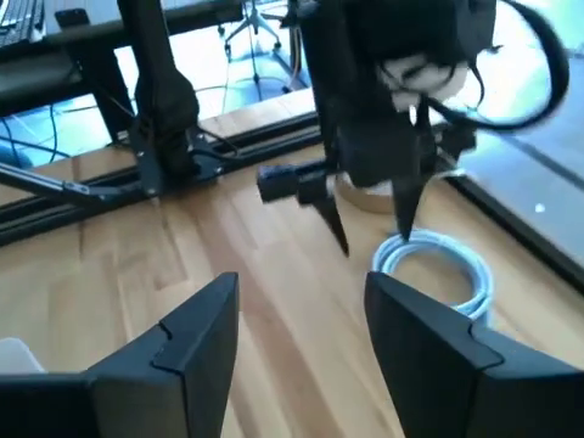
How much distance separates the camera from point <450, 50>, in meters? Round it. 0.25
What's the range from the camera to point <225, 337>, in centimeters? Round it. 9
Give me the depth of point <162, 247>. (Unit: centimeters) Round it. 55
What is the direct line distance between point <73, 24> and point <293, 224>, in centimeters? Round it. 63
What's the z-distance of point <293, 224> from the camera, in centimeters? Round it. 57
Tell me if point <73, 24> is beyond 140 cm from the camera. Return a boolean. false
